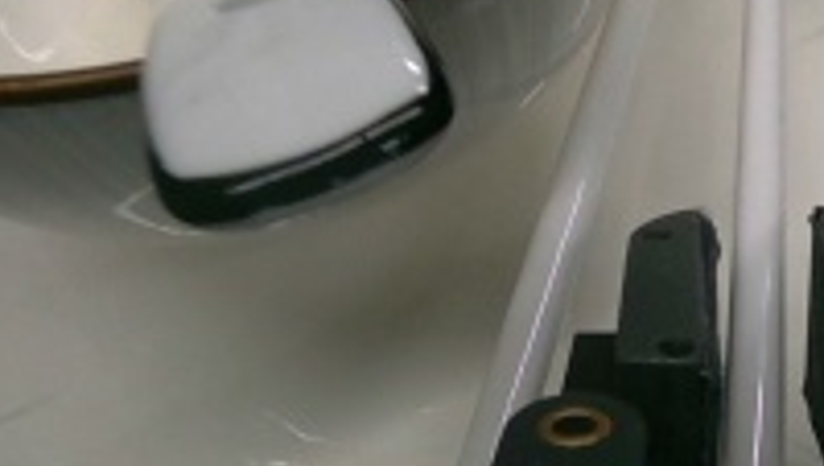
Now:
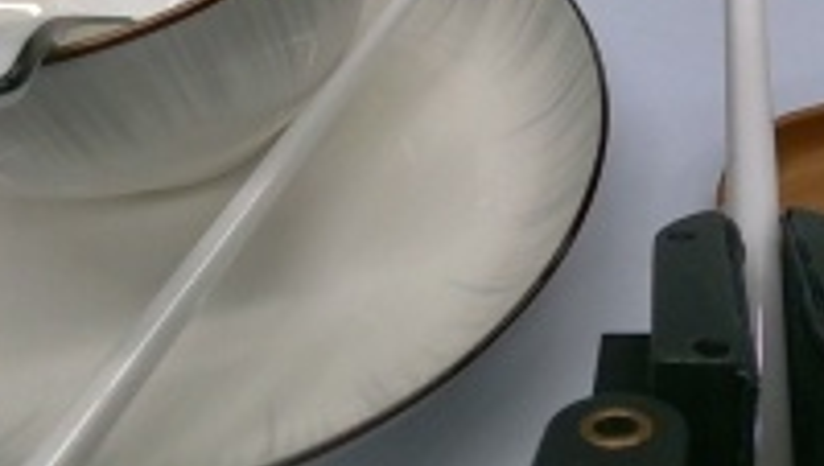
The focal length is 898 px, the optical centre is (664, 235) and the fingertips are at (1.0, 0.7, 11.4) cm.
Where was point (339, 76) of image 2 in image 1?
[628, 2]
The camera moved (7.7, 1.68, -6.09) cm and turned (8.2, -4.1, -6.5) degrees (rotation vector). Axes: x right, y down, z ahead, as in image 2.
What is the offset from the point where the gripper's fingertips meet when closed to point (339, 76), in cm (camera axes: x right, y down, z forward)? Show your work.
Same point in image 1: (628, 2)
Lens distortion: small
With the camera's turn undone = (628, 2) rotated by (-8.2, 4.1, 6.5) degrees = (711, 136)
Parallax in x = 711 - 339 = 372 px
Pixels from centre = 711 - 664 = 47 px
Depth = (focal length * move right - pixels from centre * move ahead) / parallax = (898 * 7.7 - 47 * (-6.09)) / 372 = (6914.6 - (-286.23)) / 372 = 7200.83 / 372 = 19.4 cm
Right of the camera = (x - centre x) * depth / focal length = (339 - 664) * 19.4 / 898 = -7.0 cm
Down from the camera = (y - centre y) * depth / focal length = (76 - 235) * 19.4 / 898 = -3.4 cm
From the fingertips = (right, down, depth) - fingertips = (-7.0, -3.4, 19.4) - (1.0, 0.7, 11.4) = (-8.0, -4.1, 8.0) cm
Between the fingers? no
